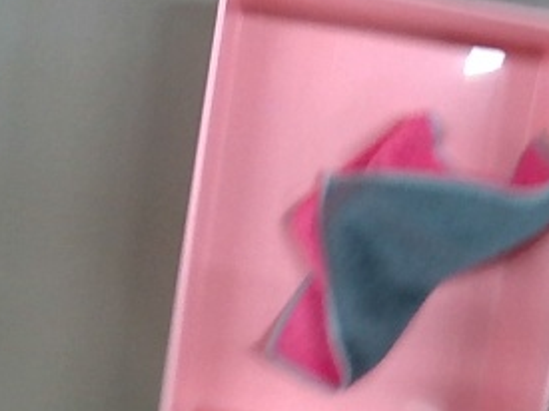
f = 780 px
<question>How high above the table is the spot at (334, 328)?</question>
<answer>16 millimeters</answer>
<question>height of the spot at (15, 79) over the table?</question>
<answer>0 millimeters</answer>
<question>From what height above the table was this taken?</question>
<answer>557 millimeters</answer>
